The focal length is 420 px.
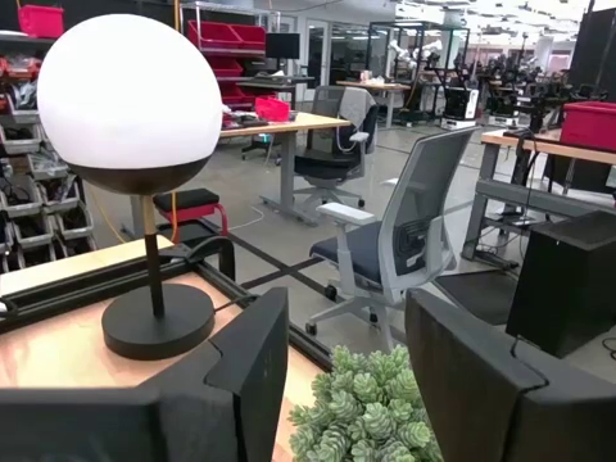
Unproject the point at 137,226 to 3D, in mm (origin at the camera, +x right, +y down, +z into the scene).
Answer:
(-1060, -28, 2560)

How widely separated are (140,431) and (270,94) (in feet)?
15.585

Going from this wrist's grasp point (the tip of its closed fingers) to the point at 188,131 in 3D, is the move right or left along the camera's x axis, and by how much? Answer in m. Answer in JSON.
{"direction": "left", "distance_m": 0.139}

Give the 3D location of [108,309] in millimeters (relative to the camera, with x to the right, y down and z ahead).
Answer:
(-280, 111, 572)

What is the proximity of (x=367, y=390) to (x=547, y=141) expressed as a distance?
90.70 inches

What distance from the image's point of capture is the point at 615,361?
73.32 inches

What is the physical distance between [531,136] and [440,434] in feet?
8.368

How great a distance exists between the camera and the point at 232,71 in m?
4.838

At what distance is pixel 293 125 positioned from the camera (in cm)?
269.3

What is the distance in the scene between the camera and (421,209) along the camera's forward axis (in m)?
1.622

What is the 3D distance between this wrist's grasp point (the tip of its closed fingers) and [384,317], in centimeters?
175.3

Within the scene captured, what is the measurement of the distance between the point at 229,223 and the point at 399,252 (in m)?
1.723

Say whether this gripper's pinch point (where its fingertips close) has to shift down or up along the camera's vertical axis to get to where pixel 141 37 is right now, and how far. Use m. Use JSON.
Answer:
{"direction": "up", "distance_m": 0.216}

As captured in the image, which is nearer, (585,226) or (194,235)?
(585,226)

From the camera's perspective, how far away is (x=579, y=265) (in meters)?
1.633

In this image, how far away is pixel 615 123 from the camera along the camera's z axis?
195.4cm

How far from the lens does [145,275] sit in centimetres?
67.6

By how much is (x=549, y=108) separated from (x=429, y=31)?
3.392 m

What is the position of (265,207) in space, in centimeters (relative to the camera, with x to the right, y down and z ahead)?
(-35.1, -19.3, 338.3)

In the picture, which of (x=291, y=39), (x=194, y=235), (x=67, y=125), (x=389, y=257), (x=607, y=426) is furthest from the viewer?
(x=291, y=39)

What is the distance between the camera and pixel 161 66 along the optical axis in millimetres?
421

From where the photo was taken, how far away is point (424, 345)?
0.299ft

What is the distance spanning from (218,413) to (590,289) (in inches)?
81.90

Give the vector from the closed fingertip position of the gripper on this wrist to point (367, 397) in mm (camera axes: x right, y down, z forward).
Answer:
(35, 106, 200)

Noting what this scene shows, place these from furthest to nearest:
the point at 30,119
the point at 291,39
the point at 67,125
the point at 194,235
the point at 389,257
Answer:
the point at 291,39
the point at 194,235
the point at 30,119
the point at 389,257
the point at 67,125

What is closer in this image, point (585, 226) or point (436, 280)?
point (585, 226)

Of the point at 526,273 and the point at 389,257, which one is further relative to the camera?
the point at 526,273
